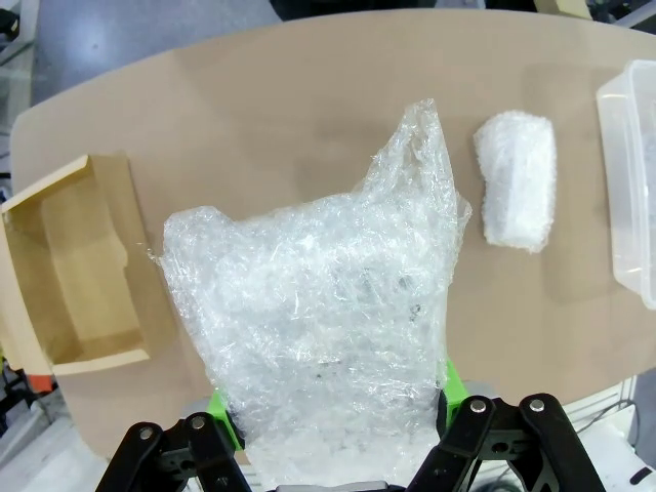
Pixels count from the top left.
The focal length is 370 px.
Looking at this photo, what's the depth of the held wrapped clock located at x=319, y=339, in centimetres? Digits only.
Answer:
10.3
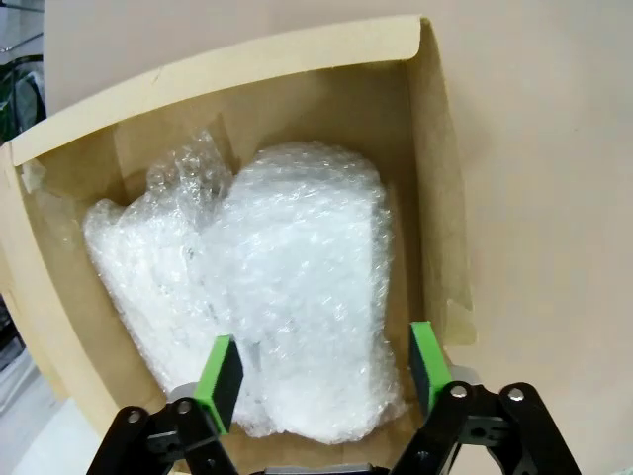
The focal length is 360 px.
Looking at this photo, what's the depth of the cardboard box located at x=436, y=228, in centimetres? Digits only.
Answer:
14.4
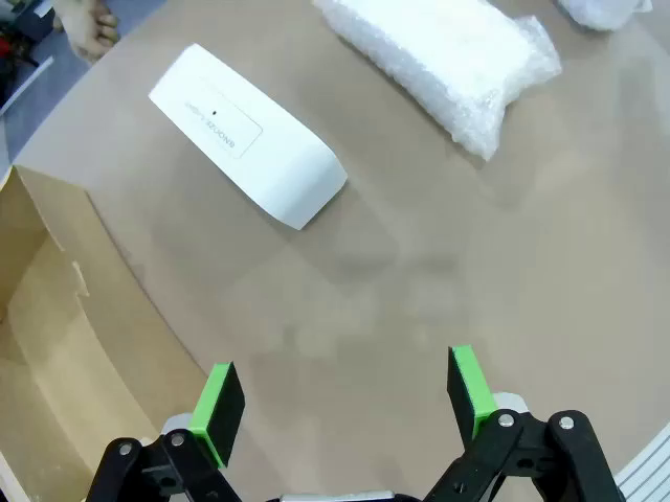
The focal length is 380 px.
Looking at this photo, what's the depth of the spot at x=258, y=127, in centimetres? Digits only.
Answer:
19.1
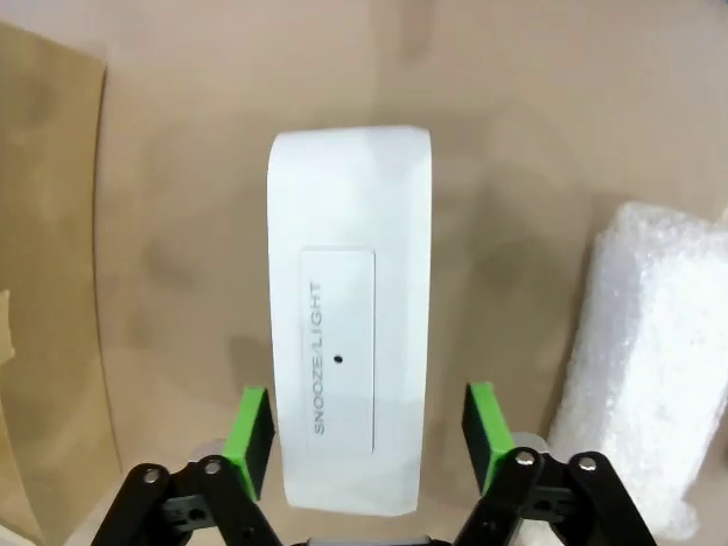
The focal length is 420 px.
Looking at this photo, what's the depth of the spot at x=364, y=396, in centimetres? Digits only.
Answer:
12.3
